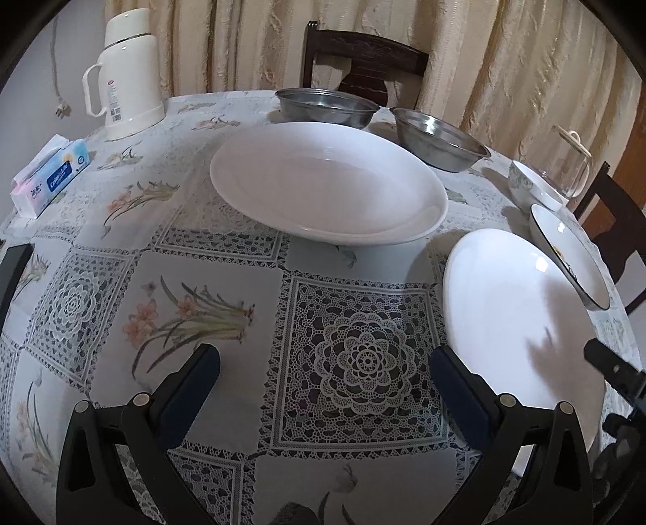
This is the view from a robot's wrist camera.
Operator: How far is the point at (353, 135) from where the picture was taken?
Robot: It's about 0.250 m away.
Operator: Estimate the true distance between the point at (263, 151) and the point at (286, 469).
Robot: It's about 0.257 m.
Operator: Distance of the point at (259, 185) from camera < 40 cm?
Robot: Yes.
